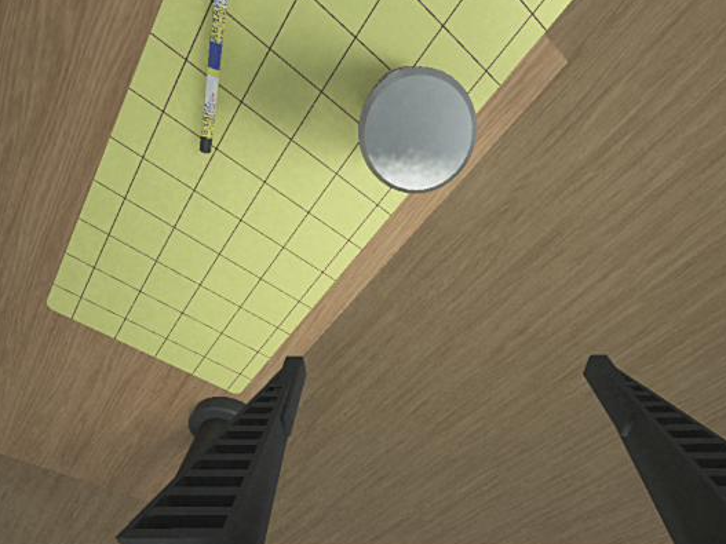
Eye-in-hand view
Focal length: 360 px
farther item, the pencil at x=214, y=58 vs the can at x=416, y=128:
the pencil
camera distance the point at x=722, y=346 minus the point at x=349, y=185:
0.967 m
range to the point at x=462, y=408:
1.550 m
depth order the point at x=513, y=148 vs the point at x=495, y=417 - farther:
the point at x=495, y=417
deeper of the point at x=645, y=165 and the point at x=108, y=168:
the point at x=645, y=165
